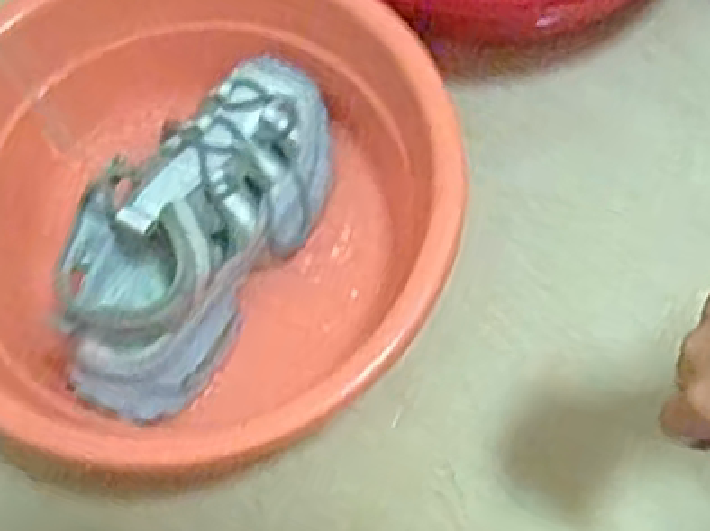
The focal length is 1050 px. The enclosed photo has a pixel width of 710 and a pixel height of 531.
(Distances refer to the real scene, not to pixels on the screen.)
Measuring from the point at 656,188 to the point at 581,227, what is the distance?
61mm

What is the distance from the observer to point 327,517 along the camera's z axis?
0.684 meters

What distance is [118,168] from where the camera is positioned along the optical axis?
62.3 cm

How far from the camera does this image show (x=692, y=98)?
746 millimetres

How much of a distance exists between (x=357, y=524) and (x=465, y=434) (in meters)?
0.092

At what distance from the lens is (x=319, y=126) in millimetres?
710

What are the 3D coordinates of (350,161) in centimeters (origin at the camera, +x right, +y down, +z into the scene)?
(-0.3, -7.1, 71.4)

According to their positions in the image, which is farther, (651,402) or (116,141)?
(116,141)

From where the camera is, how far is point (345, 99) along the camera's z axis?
71.3 cm

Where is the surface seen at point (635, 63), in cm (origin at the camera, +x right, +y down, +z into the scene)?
(20.5, -14.8, 75.9)

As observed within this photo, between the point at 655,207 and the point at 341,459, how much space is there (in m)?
0.276

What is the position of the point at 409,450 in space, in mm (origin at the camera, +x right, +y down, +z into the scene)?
(37, 123, 696)

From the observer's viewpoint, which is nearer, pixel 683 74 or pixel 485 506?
pixel 485 506

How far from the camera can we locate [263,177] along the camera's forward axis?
67.9cm

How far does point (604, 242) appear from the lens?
2.358 feet

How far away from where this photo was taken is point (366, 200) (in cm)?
70.2

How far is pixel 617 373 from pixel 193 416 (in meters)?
0.280

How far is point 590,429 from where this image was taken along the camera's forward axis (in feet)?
2.271

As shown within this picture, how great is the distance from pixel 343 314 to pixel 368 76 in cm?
15.7

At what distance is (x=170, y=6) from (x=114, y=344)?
22.7 cm
